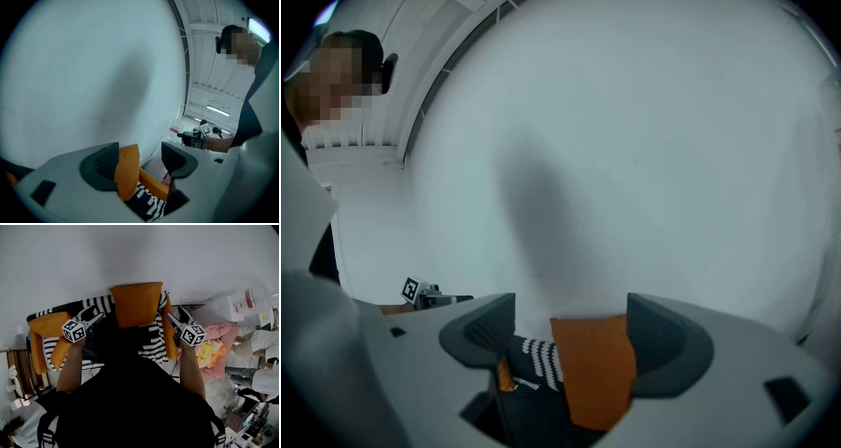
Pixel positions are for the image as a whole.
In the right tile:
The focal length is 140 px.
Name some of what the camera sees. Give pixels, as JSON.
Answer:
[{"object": "pillow", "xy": [591, 372]}]

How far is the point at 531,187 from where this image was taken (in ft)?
1.464

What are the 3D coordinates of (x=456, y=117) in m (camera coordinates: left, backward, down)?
(0.634, -0.615, -0.636)

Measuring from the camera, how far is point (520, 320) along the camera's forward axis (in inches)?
24.19

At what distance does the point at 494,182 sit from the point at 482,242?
0.292 meters

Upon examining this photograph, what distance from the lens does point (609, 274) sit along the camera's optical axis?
0.375 meters

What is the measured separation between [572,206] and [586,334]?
1.331 ft

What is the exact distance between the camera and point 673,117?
235 mm

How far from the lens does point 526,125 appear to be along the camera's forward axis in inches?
16.39

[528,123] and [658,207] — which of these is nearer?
[658,207]

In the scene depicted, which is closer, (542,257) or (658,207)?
(658,207)

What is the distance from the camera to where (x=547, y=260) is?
46.7cm

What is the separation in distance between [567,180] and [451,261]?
0.998m

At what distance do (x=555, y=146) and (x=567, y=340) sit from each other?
2.044 ft

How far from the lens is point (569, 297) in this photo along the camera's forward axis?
451 mm

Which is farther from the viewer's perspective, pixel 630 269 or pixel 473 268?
pixel 473 268

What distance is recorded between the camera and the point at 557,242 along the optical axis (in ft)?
1.433

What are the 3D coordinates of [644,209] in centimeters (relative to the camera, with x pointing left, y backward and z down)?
(-20.4, -31.0, -3.6)
